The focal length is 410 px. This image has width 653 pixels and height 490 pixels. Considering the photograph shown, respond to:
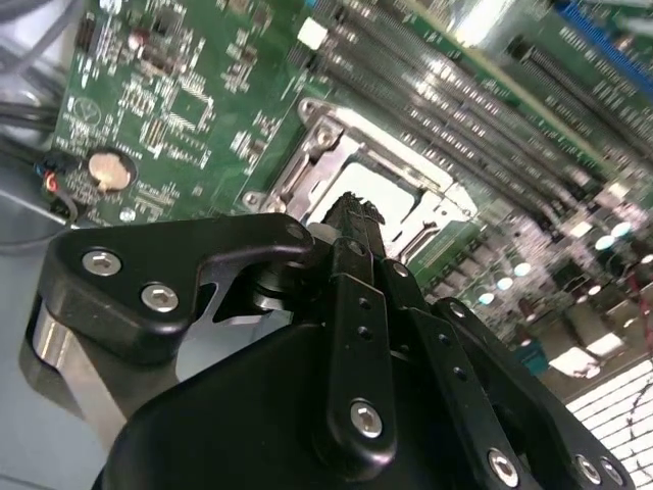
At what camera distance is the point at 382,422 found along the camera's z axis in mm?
64

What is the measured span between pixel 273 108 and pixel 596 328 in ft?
0.670

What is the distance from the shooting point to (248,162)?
196mm

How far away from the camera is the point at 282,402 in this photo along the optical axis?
0.067 meters

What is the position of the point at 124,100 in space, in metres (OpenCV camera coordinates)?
(-0.090, -0.064, 0.181)

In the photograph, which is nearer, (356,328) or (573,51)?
(356,328)

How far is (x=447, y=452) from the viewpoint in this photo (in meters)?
0.069

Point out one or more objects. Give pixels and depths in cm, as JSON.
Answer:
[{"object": "cpu cover", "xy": [327, 153], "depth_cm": 18.3}]

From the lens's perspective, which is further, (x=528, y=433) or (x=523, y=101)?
(x=523, y=101)

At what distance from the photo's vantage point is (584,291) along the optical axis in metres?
0.217

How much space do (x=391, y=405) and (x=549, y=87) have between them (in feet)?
0.510

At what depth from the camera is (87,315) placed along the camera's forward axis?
0.214 feet

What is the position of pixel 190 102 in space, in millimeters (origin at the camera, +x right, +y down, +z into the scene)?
(-60, -63, 180)

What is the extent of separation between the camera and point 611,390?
215mm

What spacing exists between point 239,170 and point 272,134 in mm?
26

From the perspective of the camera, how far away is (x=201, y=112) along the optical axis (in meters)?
0.182

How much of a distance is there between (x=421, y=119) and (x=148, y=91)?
0.121 meters

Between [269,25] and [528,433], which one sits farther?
[269,25]
